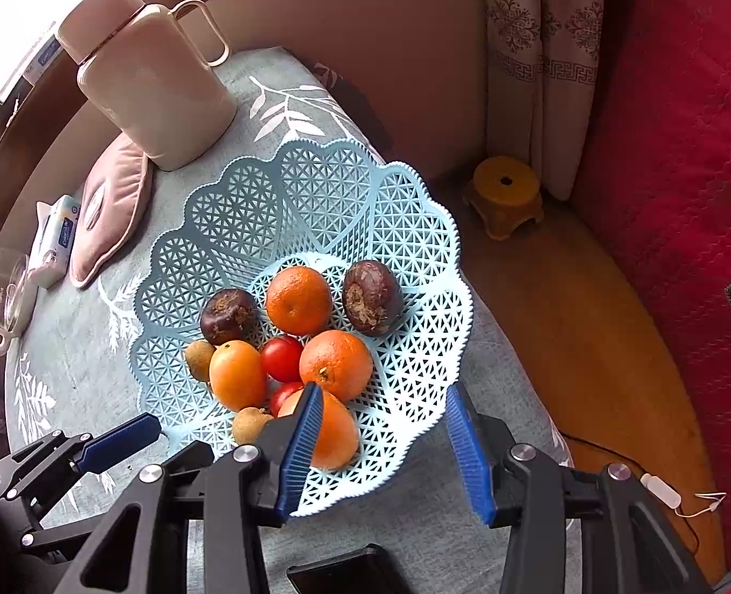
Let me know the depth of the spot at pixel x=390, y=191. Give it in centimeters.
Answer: Maybe 18.1 cm.
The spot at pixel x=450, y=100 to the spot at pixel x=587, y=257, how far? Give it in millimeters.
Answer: Roughly 604 mm.
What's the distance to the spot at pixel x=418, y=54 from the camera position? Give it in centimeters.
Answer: Estimated at 57.4 cm.
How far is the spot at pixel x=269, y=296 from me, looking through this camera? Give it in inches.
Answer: I'd estimate 7.4 in.
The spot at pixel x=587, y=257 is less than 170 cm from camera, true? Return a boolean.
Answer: true
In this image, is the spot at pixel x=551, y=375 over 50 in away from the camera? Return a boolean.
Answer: false
